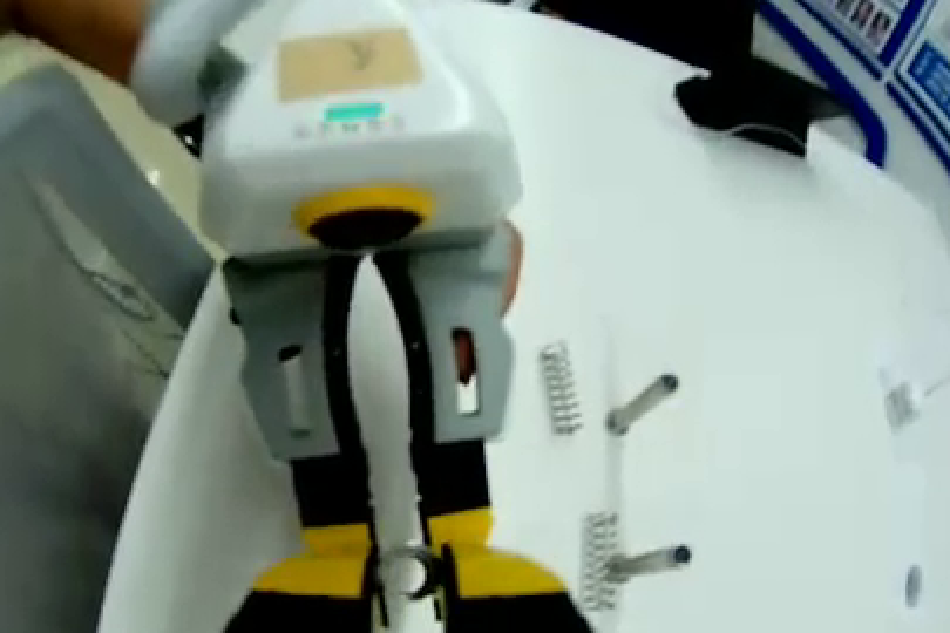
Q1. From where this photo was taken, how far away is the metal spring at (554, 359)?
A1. about 10.9 inches

